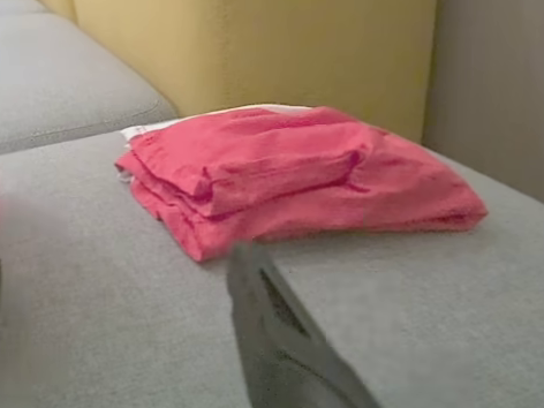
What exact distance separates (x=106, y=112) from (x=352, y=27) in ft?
1.03

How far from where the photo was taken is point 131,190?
0.39 metres

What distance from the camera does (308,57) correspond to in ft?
2.38

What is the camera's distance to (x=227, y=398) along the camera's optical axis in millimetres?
239

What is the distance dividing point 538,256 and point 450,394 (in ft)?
0.41

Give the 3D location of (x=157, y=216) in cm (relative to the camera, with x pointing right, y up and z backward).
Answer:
(-7.1, -0.7, -35.6)

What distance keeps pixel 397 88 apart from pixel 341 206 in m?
0.52

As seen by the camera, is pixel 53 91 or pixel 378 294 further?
pixel 53 91

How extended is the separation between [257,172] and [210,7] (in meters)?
0.43

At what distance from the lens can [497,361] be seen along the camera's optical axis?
0.28 meters

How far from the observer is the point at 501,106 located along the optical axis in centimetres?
77.3

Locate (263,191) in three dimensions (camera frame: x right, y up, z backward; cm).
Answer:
(-0.5, 0.7, -31.8)

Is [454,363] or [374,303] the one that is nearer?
[454,363]

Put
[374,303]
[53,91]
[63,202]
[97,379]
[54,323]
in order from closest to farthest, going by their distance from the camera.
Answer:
[97,379]
[54,323]
[374,303]
[63,202]
[53,91]

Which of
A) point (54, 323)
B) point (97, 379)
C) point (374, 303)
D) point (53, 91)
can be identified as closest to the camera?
point (97, 379)

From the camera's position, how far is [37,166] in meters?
0.45

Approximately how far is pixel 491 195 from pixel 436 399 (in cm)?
19.8

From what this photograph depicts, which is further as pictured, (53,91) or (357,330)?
(53,91)

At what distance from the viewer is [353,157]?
330 millimetres

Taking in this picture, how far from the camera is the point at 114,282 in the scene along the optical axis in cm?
29.6

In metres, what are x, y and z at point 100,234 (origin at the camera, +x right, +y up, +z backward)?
(-0.103, -0.019, -0.338)

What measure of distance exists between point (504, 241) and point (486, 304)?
0.06 meters

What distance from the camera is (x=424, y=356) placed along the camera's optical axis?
272mm
